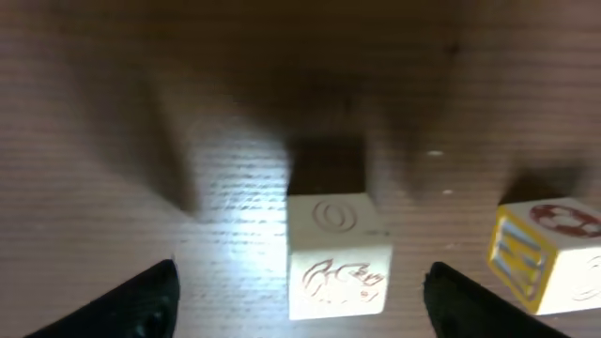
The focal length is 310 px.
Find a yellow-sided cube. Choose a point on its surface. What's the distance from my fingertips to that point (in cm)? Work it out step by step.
Where the fingertips would meet: pixel (299, 277), depth ≈ 9.5 cm
Yellow-sided cube: pixel (549, 253), depth ≈ 9.9 cm
Ahead = object depth - fingertip depth = 9.9 - 9.5 = 0.4 cm
Right of the fingertips ≈ 8.2 cm
Down from the fingertips ≈ -0.6 cm
Total distance = sqrt(ahead^2 + right^2 + down^2) = sqrt(0.4^2 + 8.2^2 + (-0.6)^2) = 8.2 cm
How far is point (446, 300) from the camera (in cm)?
8.2
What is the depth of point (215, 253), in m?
0.122
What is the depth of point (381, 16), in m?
0.092
